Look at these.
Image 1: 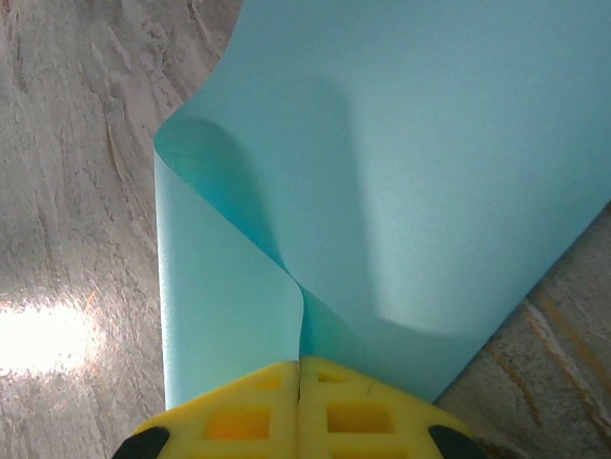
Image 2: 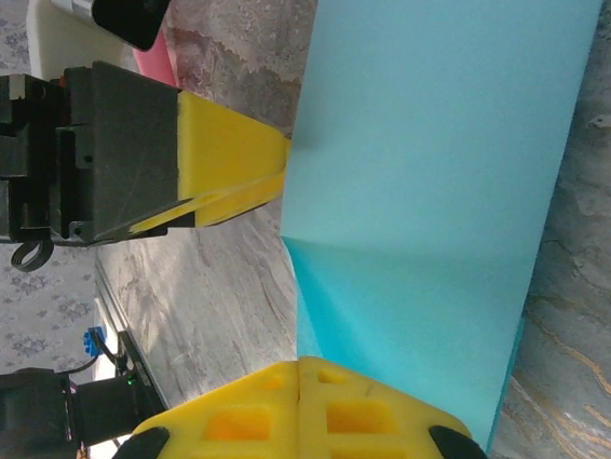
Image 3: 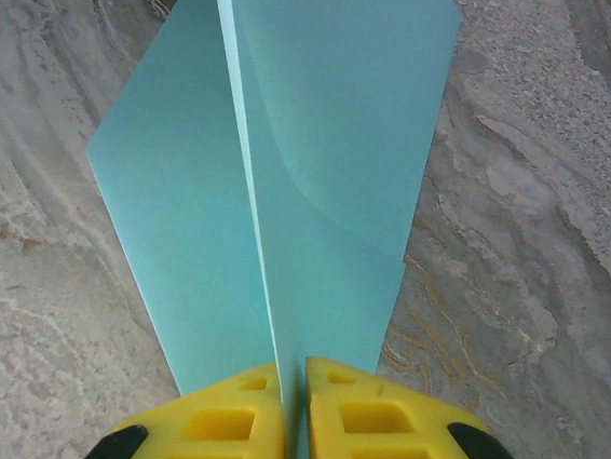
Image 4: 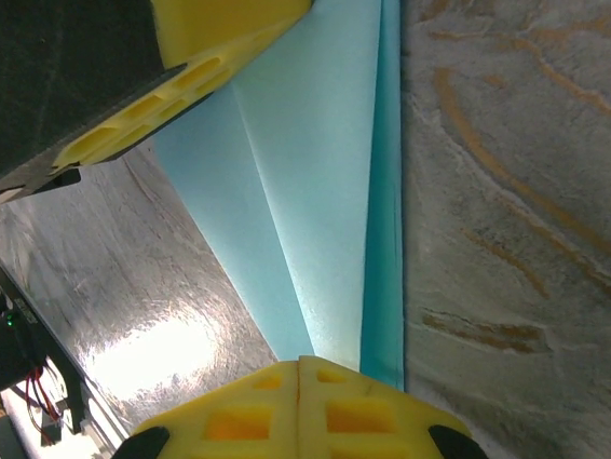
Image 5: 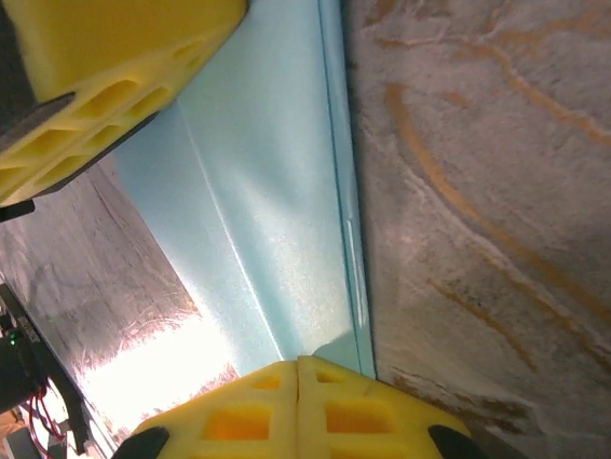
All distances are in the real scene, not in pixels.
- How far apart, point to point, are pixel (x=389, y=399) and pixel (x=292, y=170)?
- 1.7 in
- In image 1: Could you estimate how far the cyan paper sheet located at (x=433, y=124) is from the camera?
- 3.2 in
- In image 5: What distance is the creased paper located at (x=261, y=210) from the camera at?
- 3.5 in
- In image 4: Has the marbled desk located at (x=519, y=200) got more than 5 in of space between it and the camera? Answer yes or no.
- no
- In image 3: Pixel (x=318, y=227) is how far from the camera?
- 4.9 in
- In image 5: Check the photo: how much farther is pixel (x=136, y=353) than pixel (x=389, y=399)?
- 4.3 in
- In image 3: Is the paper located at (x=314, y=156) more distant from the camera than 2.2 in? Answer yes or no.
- yes
